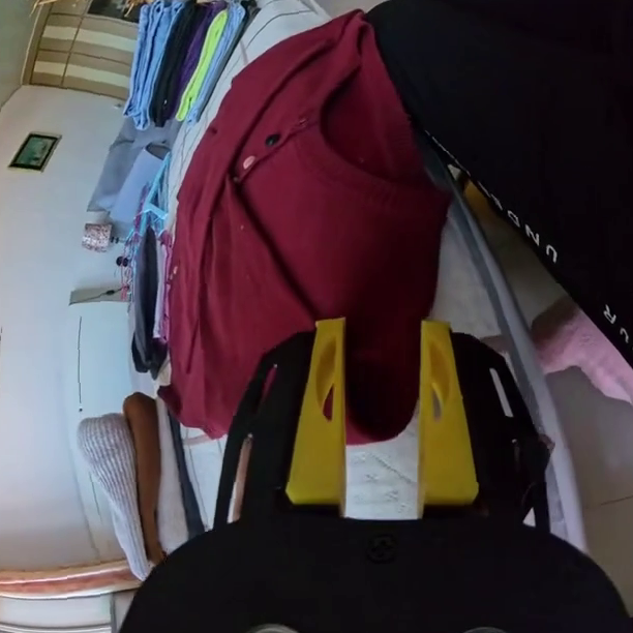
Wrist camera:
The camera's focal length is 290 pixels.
Query: how much farther is the surface at (115, 327) compared to the surface at (127, 471)
In m, please. A rough figure will do. Use a full sentence.
Result: The depth offset of the surface at (115, 327) relative to the surface at (127, 471) is 1.77 m.
Query: Is the surface at (223, 239) nearer than 0.6 m to the camera or not? Write 1 for yes and 0 for no.
Result: 1
Query: Can you tell me which is farther away, the surface at (524, 205) or the surface at (147, 474)? Use a full sentence.
Result: Of the surface at (524, 205) and the surface at (147, 474), the one sitting further away is the surface at (147, 474).
Query: quick check: the surface at (390, 542) or the surface at (117, 263) closer to cam? Use a full sentence.
Result: Between the surface at (117, 263) and the surface at (390, 542), the nearer to the camera turns out to be the surface at (390, 542).
